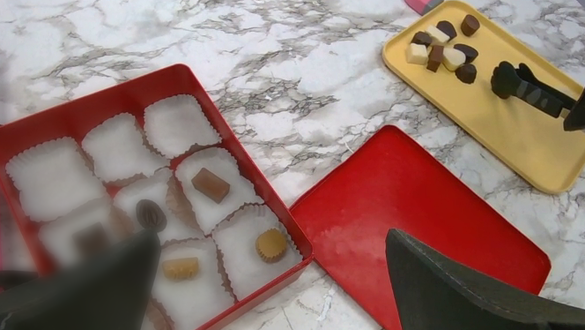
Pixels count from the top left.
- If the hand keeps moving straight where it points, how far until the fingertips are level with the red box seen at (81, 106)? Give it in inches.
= 8.6
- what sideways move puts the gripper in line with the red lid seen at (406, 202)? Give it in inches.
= 5.6 to the right
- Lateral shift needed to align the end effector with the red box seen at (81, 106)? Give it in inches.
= 7.7 to the left
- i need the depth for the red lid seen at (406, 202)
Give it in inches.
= 17.3
